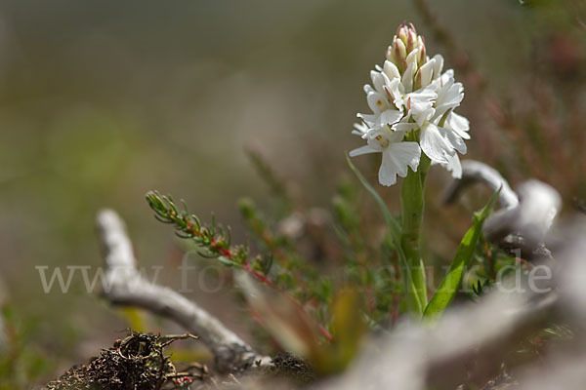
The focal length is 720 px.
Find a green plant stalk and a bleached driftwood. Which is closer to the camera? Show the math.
Green plant stalk: pixel (414, 227), depth ≈ 24.0 cm
Bleached driftwood: pixel (164, 297), depth ≈ 27.8 cm
Comparison: 24.0 < 27.8
Closer: green plant stalk
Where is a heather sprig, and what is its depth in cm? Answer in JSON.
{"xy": [208, 237], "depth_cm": 24.5}
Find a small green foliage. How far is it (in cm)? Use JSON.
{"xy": [397, 244], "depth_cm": 23.9}
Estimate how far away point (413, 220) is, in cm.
23.8
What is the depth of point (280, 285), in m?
0.28
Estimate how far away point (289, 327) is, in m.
0.19
